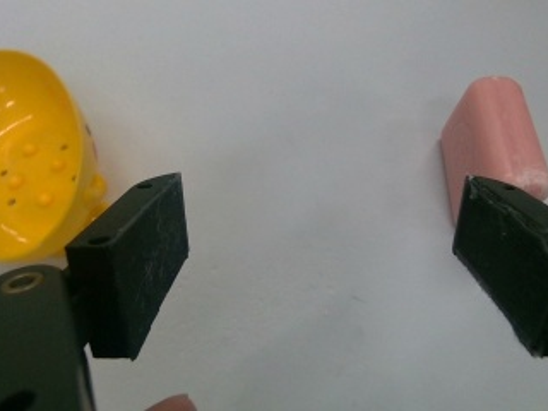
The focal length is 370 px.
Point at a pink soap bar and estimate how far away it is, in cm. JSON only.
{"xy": [490, 142], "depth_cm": 18.4}
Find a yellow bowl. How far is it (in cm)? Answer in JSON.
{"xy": [19, 182], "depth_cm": 19.4}
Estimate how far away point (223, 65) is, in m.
0.27
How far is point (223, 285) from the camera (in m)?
0.19
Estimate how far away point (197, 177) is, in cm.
22.5
